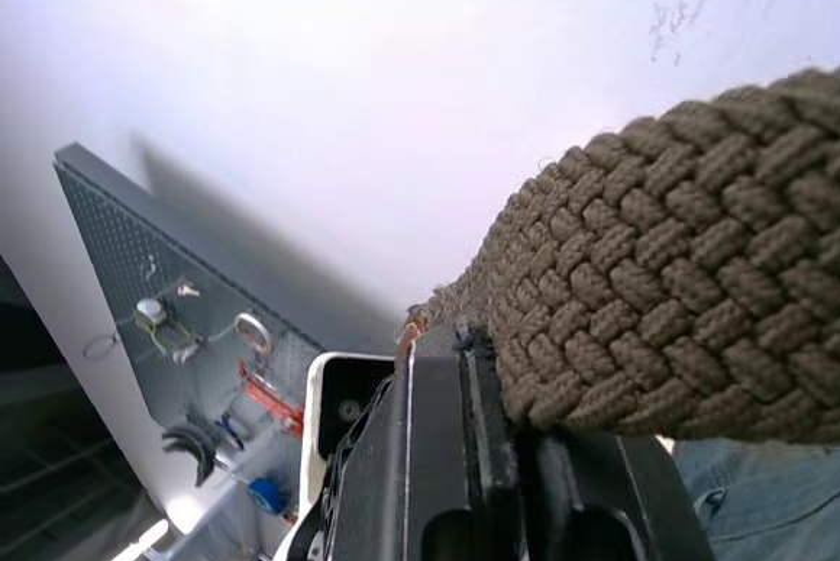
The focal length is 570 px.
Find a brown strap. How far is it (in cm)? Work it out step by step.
Position in the image: (710, 274)
Edge pixels: (675, 107), (675, 435)
Span in pixels = 435 - 107 = 328 px
Physical span ≈ 3.7 cm
Distance = focal length · physical span / span in pixels = 570 · 3.7 / 328 = 6.4 cm
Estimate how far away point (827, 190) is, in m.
0.057
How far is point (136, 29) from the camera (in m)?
0.835
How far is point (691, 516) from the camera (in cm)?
6.1
